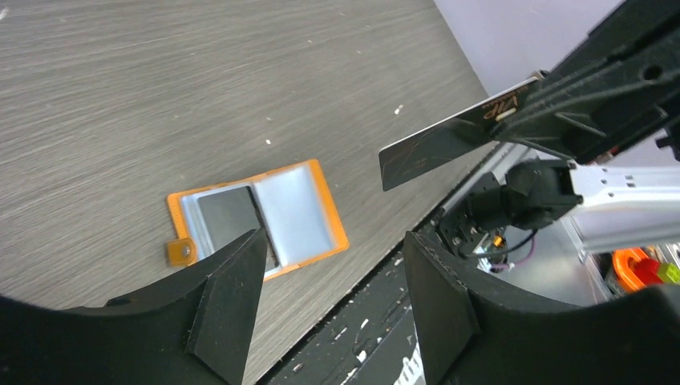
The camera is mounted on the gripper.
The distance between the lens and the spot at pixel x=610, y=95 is 17.9 cm.
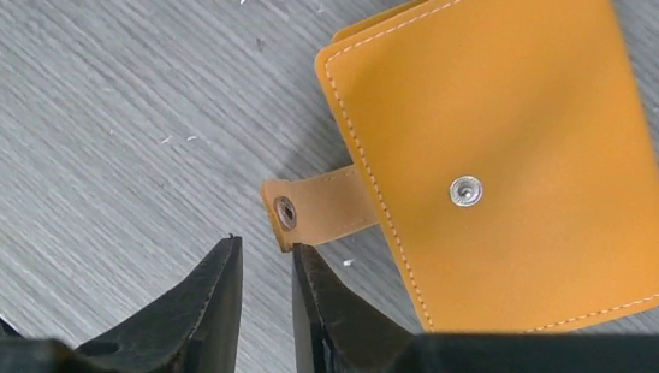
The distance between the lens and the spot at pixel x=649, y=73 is 15.8 cm.
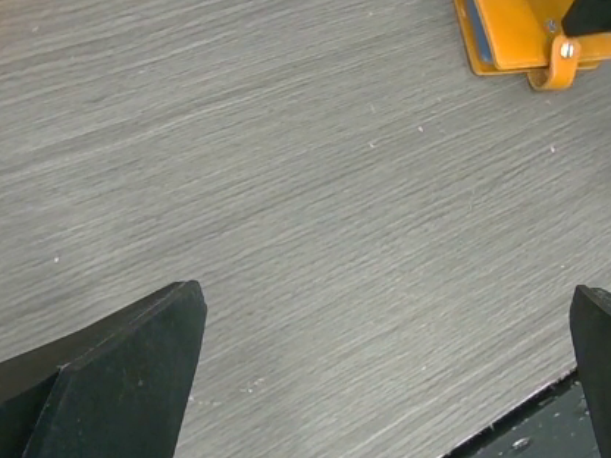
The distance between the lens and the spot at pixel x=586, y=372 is 13.0 cm.
